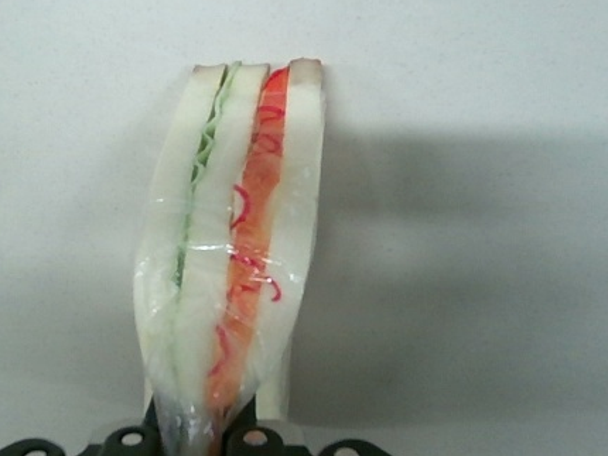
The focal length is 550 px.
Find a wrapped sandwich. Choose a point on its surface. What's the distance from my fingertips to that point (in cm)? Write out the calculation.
Where the fingertips would meet: at (210, 396), depth ≈ 16.3 cm
Wrapped sandwich: at (226, 257), depth ≈ 13.9 cm
Forward = object depth - fingertip depth = 13.9 - 16.3 = -2.4 cm
Right of the fingertips ≈ 0.6 cm
Down from the fingertips ≈ -4.3 cm
Distance = √(forward² + right² + down²) = √((-2.4)² + 0.6² + (-4.3)²) = 5.0 cm
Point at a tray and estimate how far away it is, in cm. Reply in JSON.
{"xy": [530, 44], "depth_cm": 18.8}
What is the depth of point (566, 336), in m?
0.220
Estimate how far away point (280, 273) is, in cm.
13.8
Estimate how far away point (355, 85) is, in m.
0.198
